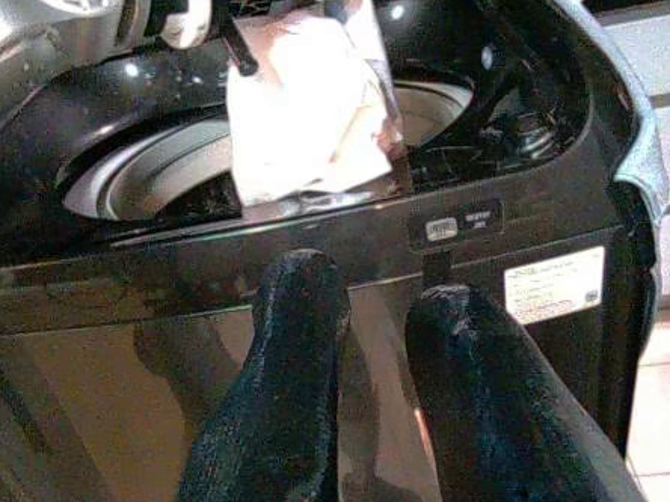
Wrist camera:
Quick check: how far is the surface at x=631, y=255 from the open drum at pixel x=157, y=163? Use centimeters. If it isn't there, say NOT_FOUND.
52 centimeters
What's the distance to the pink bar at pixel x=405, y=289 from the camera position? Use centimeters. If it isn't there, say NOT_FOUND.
NOT_FOUND
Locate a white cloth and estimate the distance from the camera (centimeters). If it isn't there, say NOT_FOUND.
x=308, y=86, 41 centimeters
